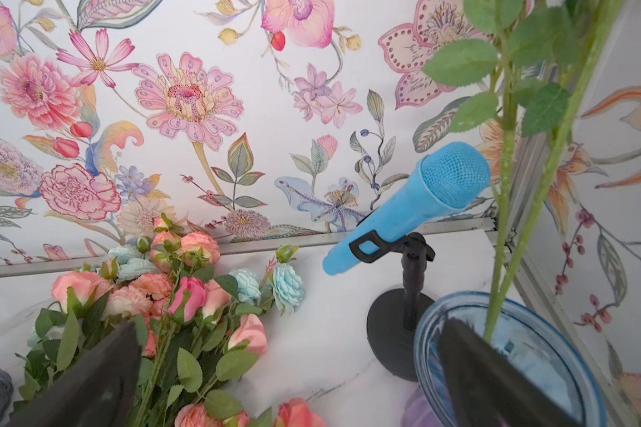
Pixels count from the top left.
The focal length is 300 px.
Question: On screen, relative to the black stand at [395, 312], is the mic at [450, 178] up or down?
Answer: up

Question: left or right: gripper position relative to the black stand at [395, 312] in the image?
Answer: left

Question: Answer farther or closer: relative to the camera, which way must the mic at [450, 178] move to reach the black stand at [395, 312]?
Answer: farther

